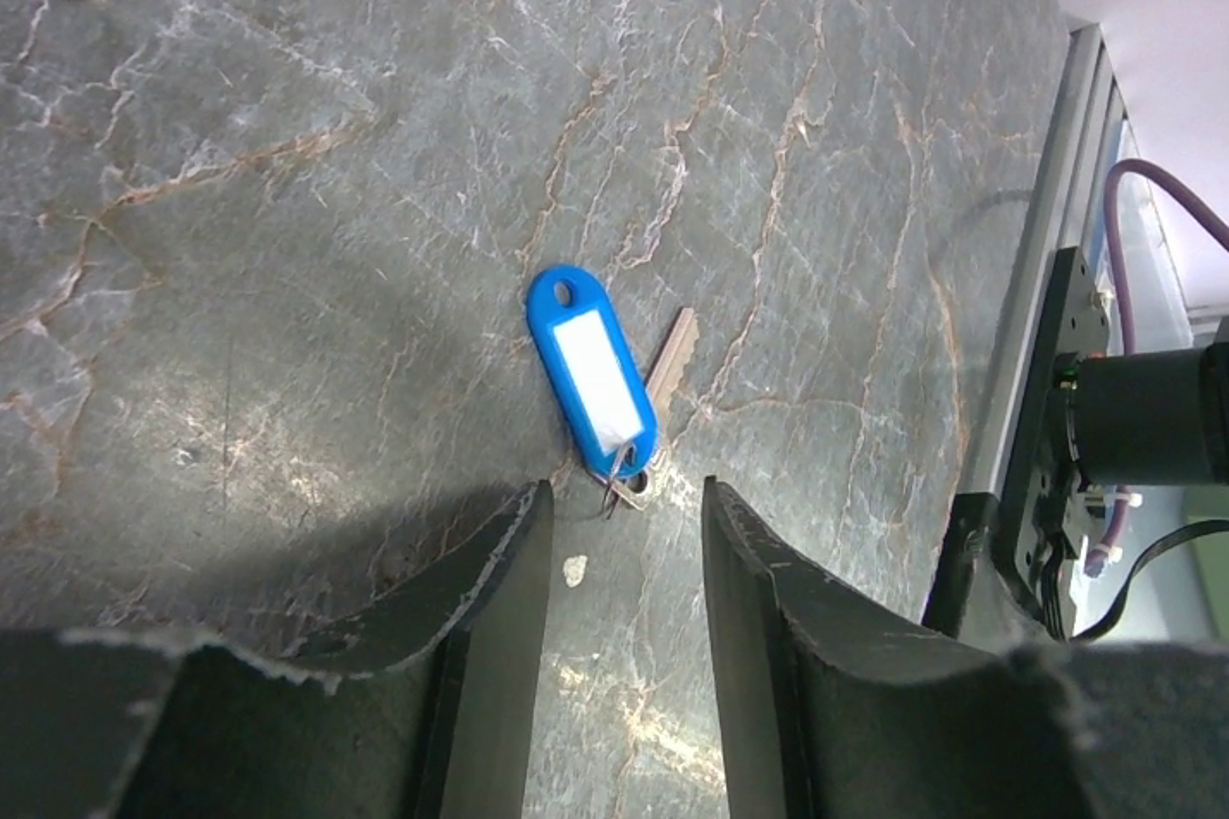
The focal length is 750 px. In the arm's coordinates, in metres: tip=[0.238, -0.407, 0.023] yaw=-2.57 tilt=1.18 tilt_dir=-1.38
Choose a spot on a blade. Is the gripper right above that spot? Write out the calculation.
Blade: pixel (673, 351)
Going straight down, the gripper lands at: (577, 502)
Offset right in the image ≈ 0.029 m
Offset up in the image ≈ 0.037 m
Image right, in the arm's axes = (cos(yaw), sin(yaw)) = (cos(-2.57), sin(-2.57)) = (-0.841, -0.541)
Image up, in the arm's axes = (-sin(yaw), cos(yaw)) = (0.541, -0.841)
Move = offset right * image right + offset up * image up = 0.029 * (-0.841, -0.541) + 0.037 * (0.541, -0.841) = (-0.004, -0.047) m
New position = tip + move = (0.238, -0.407) + (-0.004, -0.047) = (0.234, -0.454) m
Distance to move = sqrt((-0.004)^2 + (-0.047)^2) = 0.047 m
Lined up (within 0.02 m)? 0.047 >= 0.02, so no
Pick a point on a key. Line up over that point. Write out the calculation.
Key: pixel (591, 375)
Going straight down, the gripper lands at: (577, 502)
Offset right in the image ≈ -0.001 m
Offset up in the image ≈ 0.027 m
Image right, in the arm's axes = (cos(yaw), sin(yaw)) = (cos(-2.57), sin(-2.57)) = (-0.841, -0.541)
Image up, in the arm's axes = (-sin(yaw), cos(yaw)) = (0.541, -0.841)
Move = offset right * image right + offset up * image up = -0.001 * (-0.841, -0.541) + 0.027 * (0.541, -0.841) = (0.015, -0.022) m
New position = tip + move = (0.238, -0.407) + (0.015, -0.022) = (0.253, -0.429) m
Distance to move = sqrt(0.015^2 + (-0.022)^2) = 0.027 m
Lined up to begin with (within 0.02 m)? 0.027 >= 0.02, so no
